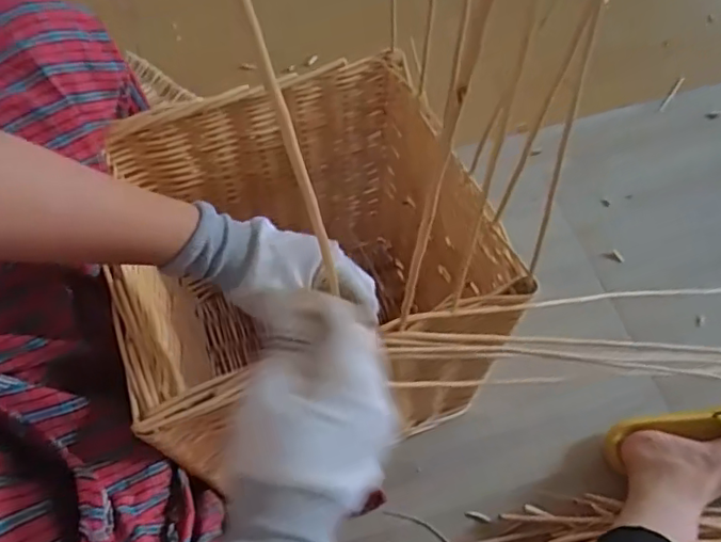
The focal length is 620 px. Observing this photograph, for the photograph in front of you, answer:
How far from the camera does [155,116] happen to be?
22.88 inches

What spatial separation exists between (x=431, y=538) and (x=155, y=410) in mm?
429

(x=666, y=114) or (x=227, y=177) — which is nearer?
(x=227, y=177)

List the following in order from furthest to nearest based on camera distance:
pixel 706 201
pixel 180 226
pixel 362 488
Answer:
pixel 706 201 > pixel 180 226 > pixel 362 488

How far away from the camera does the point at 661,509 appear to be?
0.692m

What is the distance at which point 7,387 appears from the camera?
1.419 feet

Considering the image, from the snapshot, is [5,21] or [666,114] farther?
[666,114]

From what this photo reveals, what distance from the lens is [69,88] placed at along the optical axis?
0.485 meters

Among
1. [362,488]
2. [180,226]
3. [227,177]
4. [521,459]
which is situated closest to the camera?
[362,488]

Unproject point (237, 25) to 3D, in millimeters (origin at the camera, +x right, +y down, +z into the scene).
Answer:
(-219, -437, 1109)

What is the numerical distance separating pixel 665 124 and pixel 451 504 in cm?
69.2

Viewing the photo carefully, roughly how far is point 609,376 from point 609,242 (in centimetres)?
23.4

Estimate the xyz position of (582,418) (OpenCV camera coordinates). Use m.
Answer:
(0.282, 0.187, 0.789)

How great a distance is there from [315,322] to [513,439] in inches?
21.86

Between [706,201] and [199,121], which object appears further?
[706,201]

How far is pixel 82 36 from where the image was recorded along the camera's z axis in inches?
19.70

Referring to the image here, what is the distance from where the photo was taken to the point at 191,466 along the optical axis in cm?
55.4

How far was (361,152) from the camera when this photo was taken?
2.423 ft

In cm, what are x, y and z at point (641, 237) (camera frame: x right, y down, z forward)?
(42.1, -5.0, 93.4)

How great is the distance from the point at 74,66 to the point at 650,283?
0.781 metres

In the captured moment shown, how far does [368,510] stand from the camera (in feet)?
2.479

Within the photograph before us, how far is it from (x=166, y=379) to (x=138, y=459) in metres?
0.067

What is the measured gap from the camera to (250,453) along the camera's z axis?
0.305m
